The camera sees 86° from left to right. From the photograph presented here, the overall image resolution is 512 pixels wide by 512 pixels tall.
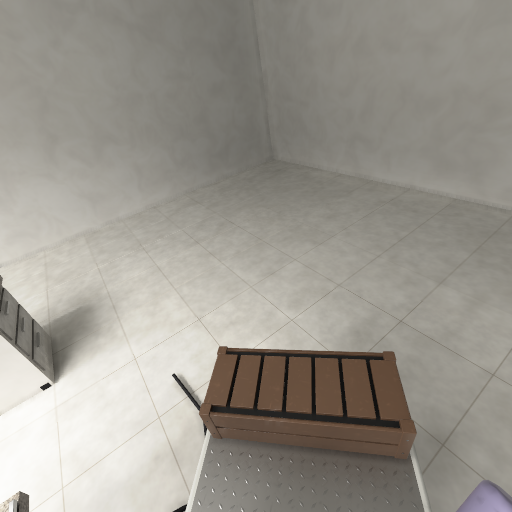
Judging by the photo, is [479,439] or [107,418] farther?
[107,418]

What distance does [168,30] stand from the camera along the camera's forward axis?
4.069 meters

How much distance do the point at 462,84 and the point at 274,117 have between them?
10.738ft

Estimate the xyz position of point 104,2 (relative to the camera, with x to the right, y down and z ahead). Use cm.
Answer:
(-196.9, -329.5, 355.7)

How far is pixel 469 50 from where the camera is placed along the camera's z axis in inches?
107.83

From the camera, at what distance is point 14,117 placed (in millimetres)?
3489

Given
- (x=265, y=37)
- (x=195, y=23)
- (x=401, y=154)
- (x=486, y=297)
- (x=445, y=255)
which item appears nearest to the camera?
(x=486, y=297)

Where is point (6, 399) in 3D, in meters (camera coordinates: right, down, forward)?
(-1.850, 1.064, 2.029)

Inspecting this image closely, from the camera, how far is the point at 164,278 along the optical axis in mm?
3114

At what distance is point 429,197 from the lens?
3.589 m

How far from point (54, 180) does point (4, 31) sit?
1.706 meters

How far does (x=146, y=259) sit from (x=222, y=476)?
313.5 cm

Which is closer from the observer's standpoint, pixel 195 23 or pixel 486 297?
pixel 486 297

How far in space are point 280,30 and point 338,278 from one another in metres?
4.263

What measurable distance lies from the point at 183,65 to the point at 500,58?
406.6cm

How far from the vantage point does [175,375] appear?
2022 millimetres

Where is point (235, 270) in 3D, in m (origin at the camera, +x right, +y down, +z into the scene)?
(-0.226, 0.160, 3.014)

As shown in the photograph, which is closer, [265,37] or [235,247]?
[235,247]

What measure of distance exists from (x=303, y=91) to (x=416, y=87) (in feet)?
6.241

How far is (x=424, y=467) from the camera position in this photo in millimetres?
1403

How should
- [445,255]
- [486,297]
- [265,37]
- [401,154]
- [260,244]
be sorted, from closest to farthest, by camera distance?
[486,297], [445,255], [260,244], [401,154], [265,37]

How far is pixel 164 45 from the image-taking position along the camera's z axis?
4.112 metres

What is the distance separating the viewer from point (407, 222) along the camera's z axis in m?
3.209
